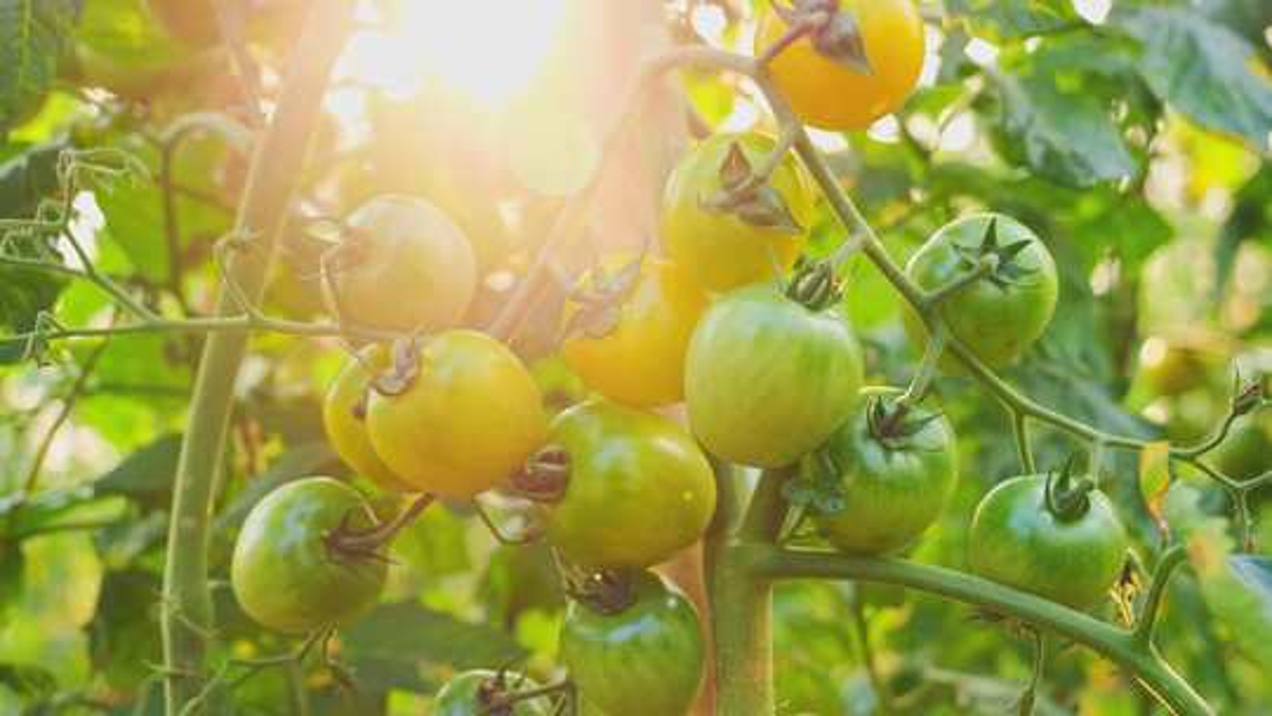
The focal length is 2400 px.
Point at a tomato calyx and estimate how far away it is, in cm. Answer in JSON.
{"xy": [750, 196], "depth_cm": 81.7}
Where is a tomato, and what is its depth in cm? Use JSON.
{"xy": [458, 418], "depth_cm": 81.6}
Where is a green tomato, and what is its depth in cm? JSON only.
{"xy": [769, 378], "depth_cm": 79.3}
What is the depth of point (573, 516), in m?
0.842
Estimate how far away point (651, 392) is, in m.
0.859
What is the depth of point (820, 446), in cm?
84.3
